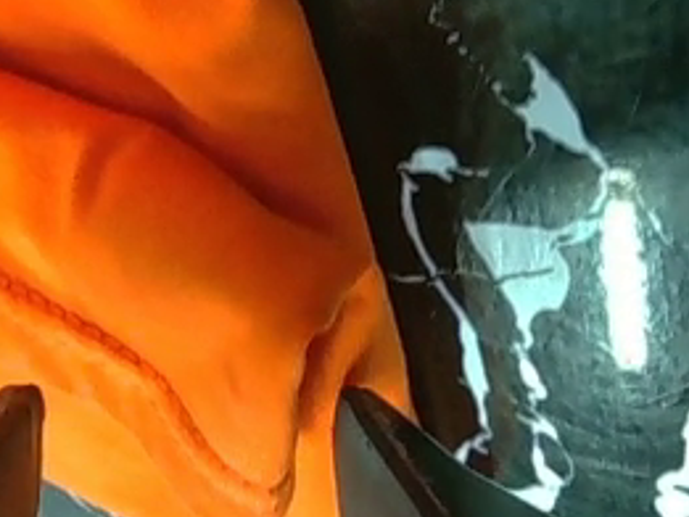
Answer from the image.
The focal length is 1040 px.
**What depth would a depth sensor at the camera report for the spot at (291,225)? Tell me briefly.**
Close to 13.6 centimeters.

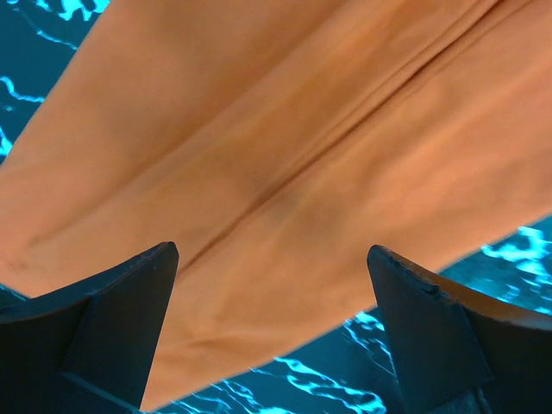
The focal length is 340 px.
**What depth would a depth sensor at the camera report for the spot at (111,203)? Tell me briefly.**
Close to 19.5 centimeters.

